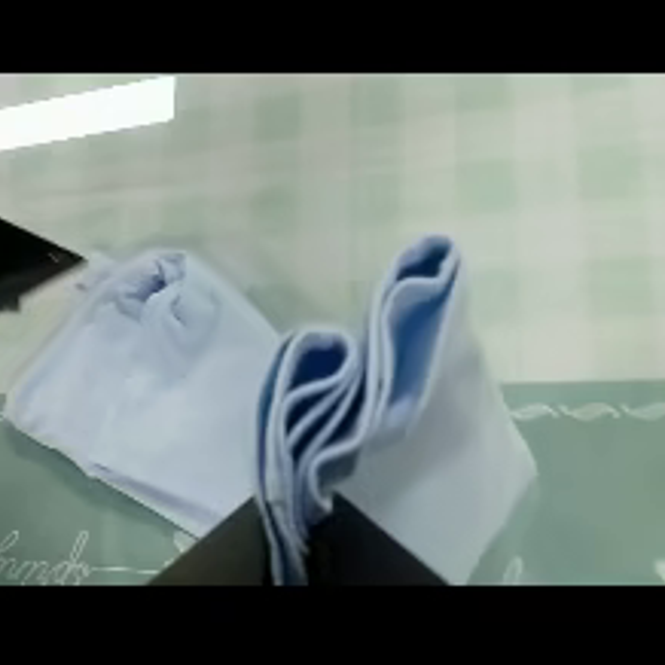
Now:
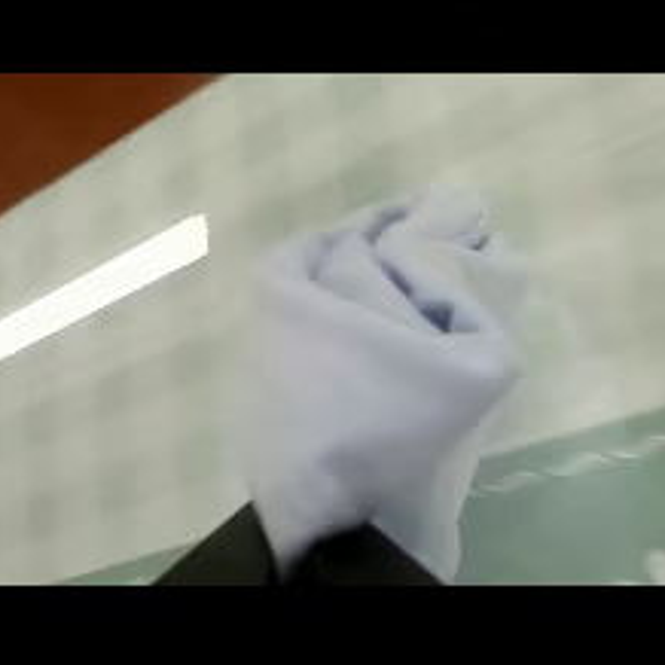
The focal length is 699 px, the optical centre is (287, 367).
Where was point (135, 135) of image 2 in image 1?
out of view
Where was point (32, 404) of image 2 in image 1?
[91, 218]
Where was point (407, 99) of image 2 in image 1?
out of view
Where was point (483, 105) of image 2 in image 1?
out of view
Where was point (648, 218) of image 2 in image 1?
out of view
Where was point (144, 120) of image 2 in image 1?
out of view
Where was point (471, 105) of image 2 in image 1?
out of view
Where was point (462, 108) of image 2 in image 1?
out of view
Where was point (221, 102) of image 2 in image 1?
out of view
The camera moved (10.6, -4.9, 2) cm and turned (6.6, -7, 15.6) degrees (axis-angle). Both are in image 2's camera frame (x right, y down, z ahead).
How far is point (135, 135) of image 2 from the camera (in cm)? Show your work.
Match in image 1: out of view, so can't triangulate
Estimated depth ≈ 61.1 cm
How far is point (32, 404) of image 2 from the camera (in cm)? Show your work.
Match in image 1: (91, 218)
Lens distortion: small
Corrected for the turn = (91, 218) rotated by (-6.6, 7, -15.6) degrees = (161, 347)
Parallax in x = 161 − 32 = 129 px
Pixels from centre = 161 − 287 = -126 px
Depth = (focal length × move right − pixels from centre × move ahead) ÷ parallax = (699 × 10.6 − (-126) × 2) ÷ 129 = (7409.4 − (-252)) ÷ 129 = 7661.4 ÷ 129 = 59.4 cm
